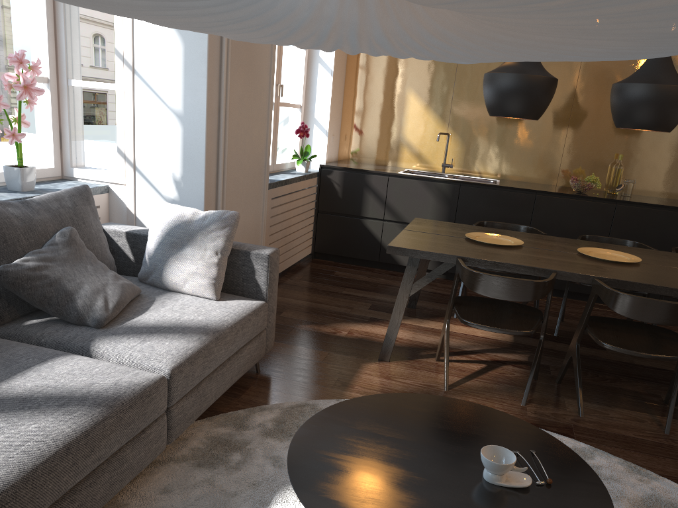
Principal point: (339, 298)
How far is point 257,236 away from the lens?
4.21 metres

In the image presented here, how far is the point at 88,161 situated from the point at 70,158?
4536cm

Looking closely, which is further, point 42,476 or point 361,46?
point 42,476

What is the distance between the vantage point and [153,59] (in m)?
3.21

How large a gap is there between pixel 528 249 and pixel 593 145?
245 centimetres

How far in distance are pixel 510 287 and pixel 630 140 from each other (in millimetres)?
3275

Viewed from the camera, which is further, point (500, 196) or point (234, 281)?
point (500, 196)

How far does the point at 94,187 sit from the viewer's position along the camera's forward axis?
3375 mm

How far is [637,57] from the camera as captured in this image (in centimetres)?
77

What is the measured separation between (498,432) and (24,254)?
198cm

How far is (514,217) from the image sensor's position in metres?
4.99

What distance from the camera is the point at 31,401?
176 centimetres

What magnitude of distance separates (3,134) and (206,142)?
55067 millimetres

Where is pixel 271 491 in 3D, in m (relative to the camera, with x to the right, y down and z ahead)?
(-0.25, 0.71, 2.13)

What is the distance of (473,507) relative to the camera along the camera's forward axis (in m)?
1.41

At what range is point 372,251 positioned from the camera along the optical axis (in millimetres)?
5396

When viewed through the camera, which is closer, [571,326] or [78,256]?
[78,256]

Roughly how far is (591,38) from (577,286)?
4.73 meters

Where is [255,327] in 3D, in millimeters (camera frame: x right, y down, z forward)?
(-403, 141, 2837)

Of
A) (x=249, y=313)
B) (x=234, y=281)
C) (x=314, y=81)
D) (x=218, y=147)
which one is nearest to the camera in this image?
(x=249, y=313)

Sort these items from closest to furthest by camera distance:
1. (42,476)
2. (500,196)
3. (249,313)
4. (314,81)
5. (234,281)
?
(42,476)
(249,313)
(234,281)
(500,196)
(314,81)

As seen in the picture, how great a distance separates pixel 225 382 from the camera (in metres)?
2.59

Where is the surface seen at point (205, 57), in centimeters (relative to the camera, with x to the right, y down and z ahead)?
(-71, -129, 313)
